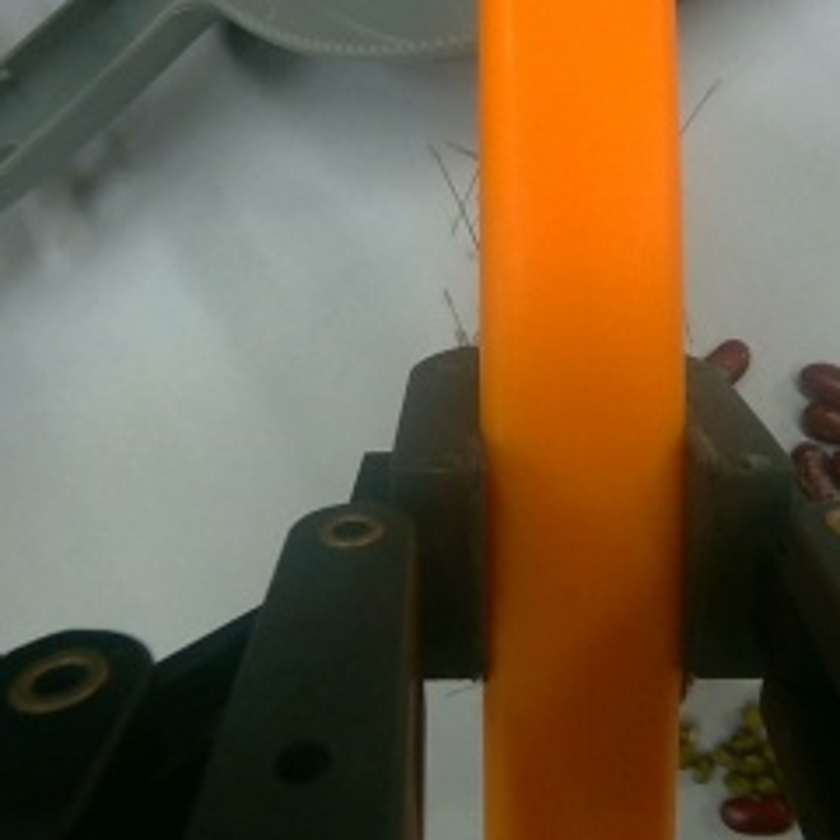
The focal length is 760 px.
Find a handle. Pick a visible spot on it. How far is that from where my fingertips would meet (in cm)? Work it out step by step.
Where the fingertips would meet: at (563, 464), depth ~ 11.2 cm
Handle: at (89, 61), depth ~ 19.5 cm
Ahead = object depth - fingertip depth = 19.5 - 11.2 = 8.3 cm
Right of the fingertips ~ -11.5 cm
Down from the fingertips ~ -9.9 cm
Total distance = sqrt(ahead**2 + right**2 + down**2) = sqrt(8.3**2 + (-11.5)**2 + (-9.9)**2) = 17.3 cm
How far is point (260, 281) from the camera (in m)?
0.21
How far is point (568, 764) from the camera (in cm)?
7.4
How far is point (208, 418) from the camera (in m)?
0.20
